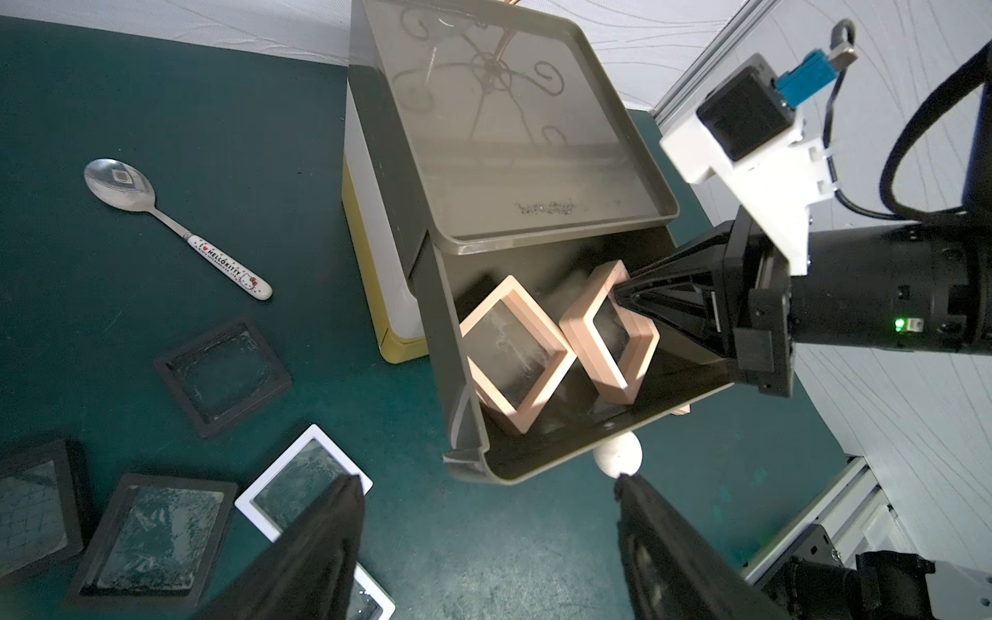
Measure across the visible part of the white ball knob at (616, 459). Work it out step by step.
True size ≈ 2.7 cm
Opposite edges: (598, 467), (641, 448)
Size in the image = √((641 - 598)² + (467 - 448)²) = 47 px
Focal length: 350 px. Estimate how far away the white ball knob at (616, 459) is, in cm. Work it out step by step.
Depth = focal length × true size / size in the image = 350 × 2.7 / 47 = 20.1 cm
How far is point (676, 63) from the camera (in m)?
0.702
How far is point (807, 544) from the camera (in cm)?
45.9
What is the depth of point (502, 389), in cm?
22.0
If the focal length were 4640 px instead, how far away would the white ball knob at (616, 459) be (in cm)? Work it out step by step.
Depth = focal length × true size / size in the image = 4640 × 2.7 / 47 = 266.6 cm
